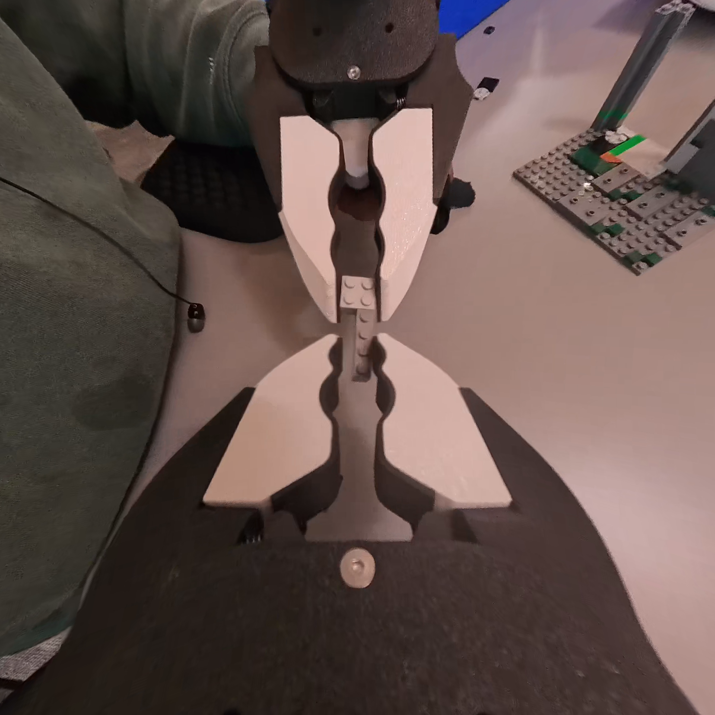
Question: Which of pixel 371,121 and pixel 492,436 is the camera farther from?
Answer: The farther one is pixel 371,121.

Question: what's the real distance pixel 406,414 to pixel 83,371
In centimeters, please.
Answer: Around 18.3 cm.

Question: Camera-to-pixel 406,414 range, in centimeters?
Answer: I'd estimate 8.5 cm.

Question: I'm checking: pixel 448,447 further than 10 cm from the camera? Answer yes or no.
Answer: No.

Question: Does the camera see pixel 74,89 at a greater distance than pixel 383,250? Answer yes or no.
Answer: Yes.

